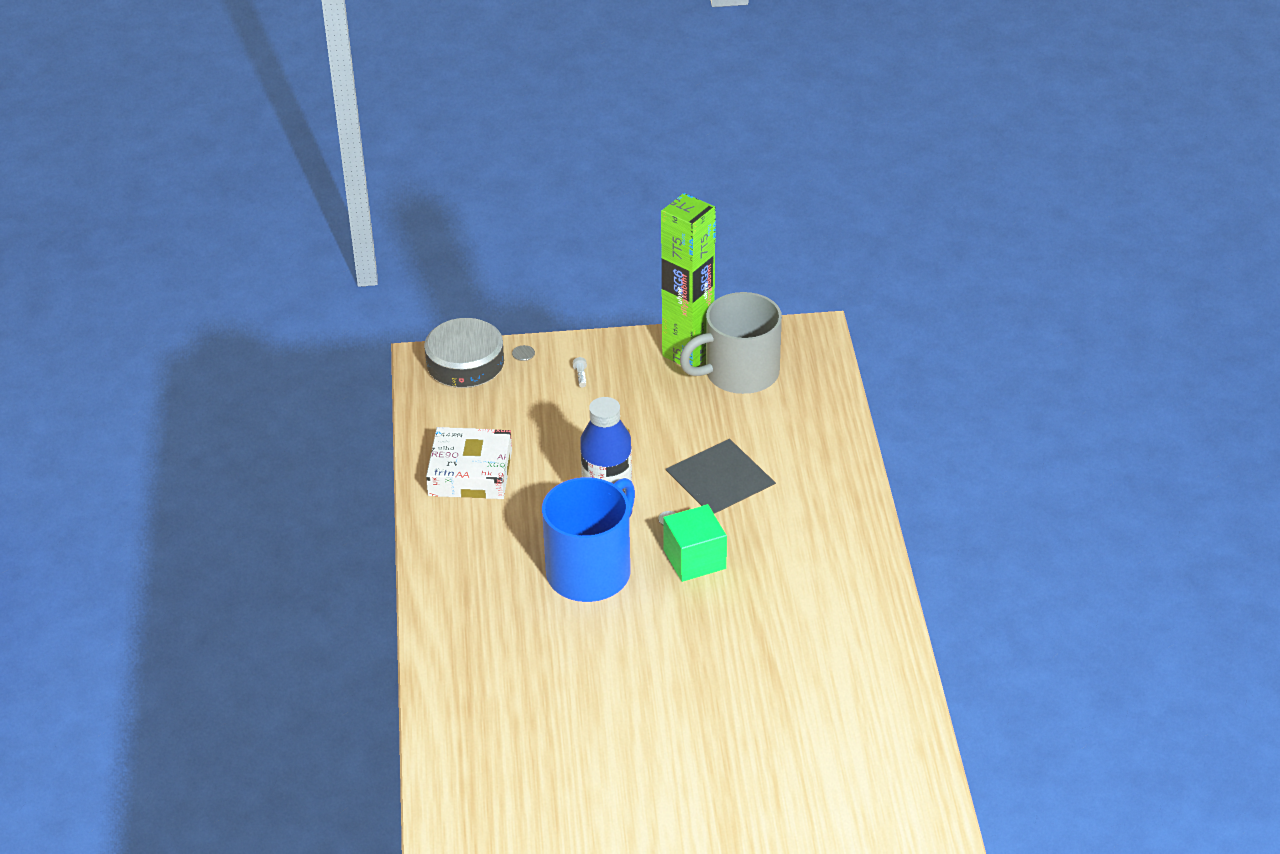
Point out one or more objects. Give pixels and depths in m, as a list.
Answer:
- box (686, 274): 2.324 m

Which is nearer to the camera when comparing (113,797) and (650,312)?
(113,797)

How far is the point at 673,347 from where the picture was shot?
2405 mm

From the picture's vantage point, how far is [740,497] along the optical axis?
2.26 m

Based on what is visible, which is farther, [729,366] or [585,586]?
[729,366]

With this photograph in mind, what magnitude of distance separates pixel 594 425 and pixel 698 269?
0.26 m

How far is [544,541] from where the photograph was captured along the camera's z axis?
2.14 metres

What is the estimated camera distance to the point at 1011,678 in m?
3.23

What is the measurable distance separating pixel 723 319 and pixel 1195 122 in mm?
2175

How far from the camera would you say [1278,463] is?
3.56 m

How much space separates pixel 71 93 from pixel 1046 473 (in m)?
2.12

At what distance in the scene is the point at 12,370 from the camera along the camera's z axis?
12.404 feet

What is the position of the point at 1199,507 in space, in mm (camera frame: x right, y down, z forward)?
(883, 127, 3492)

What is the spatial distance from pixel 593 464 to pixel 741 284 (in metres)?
1.79

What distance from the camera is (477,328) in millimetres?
2411

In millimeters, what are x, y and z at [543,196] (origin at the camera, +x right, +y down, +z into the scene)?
(-180, -431, 4132)

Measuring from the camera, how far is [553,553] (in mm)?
2129

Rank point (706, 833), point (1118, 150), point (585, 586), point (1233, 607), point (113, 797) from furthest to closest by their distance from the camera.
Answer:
point (1118, 150) > point (1233, 607) > point (113, 797) > point (585, 586) > point (706, 833)
